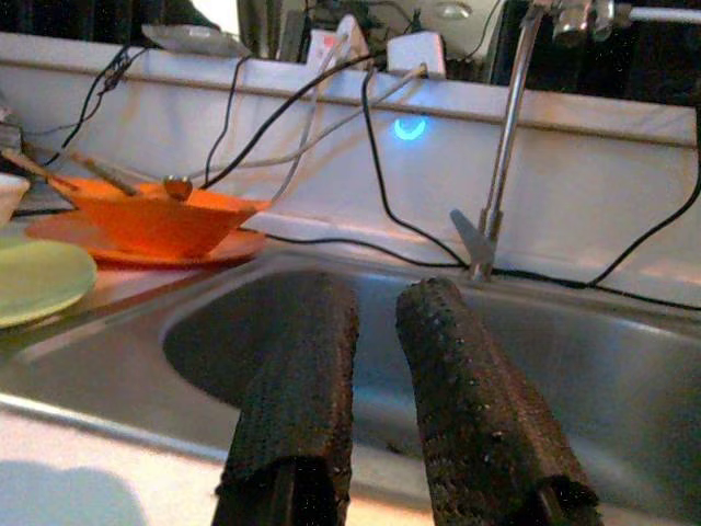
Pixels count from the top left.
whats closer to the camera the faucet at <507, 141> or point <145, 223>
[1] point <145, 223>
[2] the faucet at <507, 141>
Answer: 1
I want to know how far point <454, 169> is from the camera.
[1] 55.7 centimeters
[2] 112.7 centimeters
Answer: 1
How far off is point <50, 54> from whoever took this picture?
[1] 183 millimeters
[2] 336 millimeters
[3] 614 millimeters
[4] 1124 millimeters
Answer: 3
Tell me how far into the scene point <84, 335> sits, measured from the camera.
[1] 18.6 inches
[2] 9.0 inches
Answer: 2
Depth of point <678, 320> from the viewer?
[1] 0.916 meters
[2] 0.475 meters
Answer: 2
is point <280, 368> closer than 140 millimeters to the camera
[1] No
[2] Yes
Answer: 2
